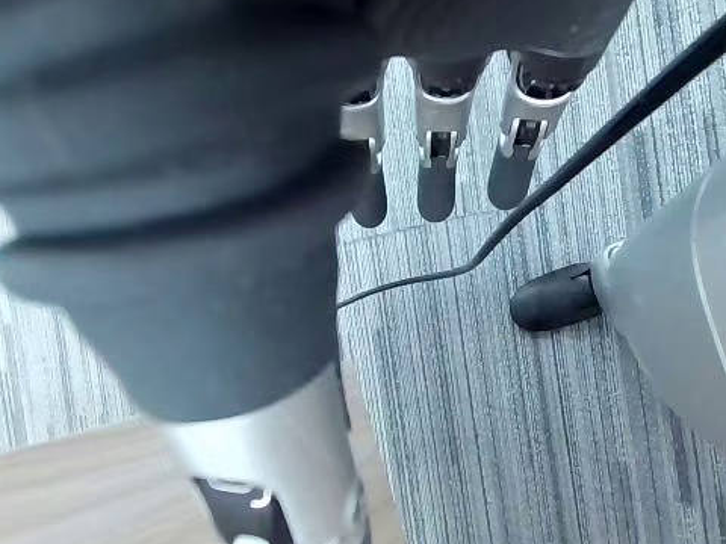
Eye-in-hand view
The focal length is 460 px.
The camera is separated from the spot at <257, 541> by 2.4 inches.
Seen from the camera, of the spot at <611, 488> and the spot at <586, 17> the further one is the spot at <611, 488>.
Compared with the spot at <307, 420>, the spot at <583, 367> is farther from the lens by 18.9 inches.
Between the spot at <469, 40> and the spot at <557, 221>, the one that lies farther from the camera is the spot at <557, 221>.
